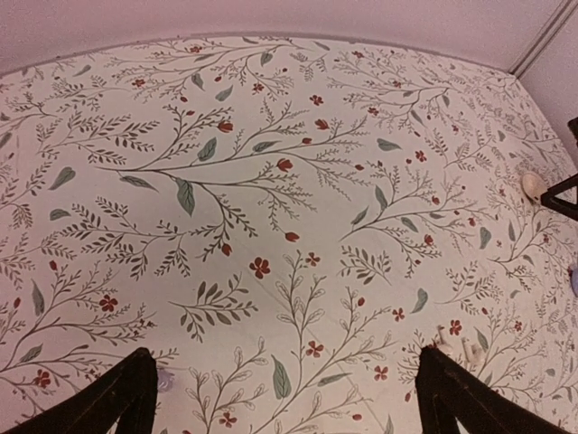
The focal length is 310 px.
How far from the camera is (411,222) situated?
29.7cm

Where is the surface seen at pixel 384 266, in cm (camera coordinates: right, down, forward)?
(9.0, 4.9, 27.0)

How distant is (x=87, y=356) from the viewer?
0.186m

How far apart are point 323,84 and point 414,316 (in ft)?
0.948

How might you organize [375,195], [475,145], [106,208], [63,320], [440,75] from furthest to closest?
1. [440,75]
2. [475,145]
3. [375,195]
4. [106,208]
5. [63,320]

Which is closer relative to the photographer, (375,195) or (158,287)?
(158,287)

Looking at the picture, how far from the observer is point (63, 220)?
228mm

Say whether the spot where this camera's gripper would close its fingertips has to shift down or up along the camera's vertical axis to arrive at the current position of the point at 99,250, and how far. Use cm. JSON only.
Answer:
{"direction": "up", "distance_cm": 2.1}

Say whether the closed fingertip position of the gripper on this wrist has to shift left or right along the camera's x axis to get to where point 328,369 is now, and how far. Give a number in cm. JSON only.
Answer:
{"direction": "right", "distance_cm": 3.3}

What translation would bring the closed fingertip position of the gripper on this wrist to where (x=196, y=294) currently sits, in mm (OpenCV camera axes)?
(-70, 12, 134)

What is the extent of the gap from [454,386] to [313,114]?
31.3cm

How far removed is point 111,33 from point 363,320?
47.4 cm

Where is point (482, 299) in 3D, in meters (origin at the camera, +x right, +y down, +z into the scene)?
(0.209, 0.093, 0.274)

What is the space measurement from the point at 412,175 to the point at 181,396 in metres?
0.312

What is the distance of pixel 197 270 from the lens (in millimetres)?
236

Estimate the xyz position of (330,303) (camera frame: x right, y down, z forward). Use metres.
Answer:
(0.036, 0.075, 0.245)

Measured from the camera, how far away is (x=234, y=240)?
9.98 inches

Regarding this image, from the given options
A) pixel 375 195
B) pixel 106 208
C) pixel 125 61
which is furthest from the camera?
pixel 125 61

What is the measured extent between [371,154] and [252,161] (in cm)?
13.2

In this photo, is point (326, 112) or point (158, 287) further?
point (326, 112)

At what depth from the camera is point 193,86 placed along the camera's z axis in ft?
1.062

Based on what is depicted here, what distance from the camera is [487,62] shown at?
1.864ft

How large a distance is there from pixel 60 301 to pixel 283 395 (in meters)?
0.194

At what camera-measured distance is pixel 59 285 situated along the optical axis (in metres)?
0.203

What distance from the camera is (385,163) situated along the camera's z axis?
1.068 feet

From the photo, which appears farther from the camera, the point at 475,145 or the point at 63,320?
the point at 475,145

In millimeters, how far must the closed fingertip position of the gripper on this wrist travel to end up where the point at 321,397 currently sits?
150
